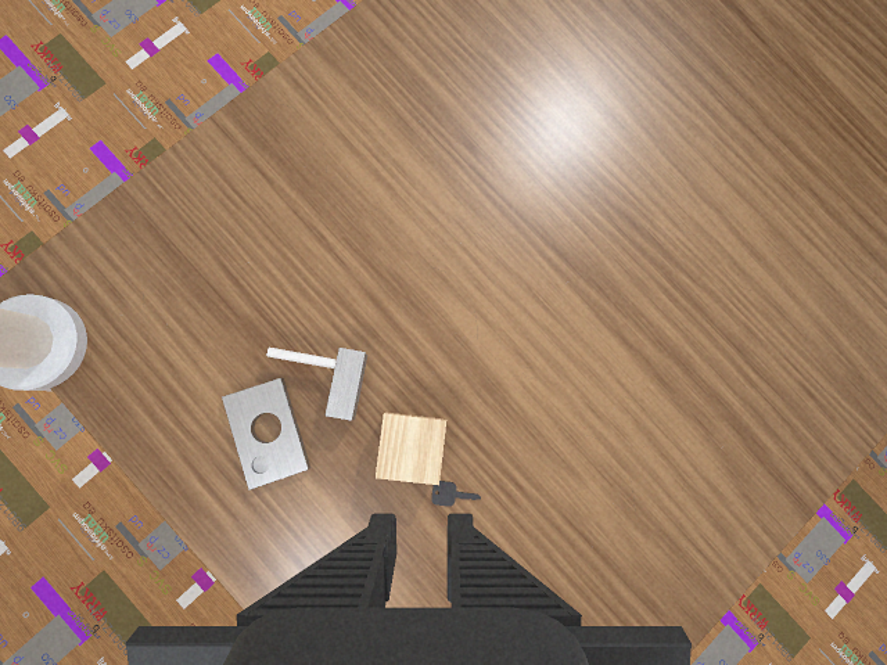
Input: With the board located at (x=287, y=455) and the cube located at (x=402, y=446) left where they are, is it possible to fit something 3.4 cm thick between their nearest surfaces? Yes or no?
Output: Yes.
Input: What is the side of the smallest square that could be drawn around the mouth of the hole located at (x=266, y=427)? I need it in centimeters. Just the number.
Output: 2.9
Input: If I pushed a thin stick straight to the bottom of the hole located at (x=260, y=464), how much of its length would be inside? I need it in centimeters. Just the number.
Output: 0.6
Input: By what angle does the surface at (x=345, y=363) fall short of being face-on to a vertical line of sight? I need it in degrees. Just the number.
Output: 0
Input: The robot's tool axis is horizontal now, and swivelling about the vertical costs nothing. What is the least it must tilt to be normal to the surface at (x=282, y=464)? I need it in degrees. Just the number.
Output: 90
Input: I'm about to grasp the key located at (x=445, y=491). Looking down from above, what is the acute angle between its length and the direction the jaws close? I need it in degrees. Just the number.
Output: 8
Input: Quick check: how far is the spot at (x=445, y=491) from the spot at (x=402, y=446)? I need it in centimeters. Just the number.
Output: 8.3
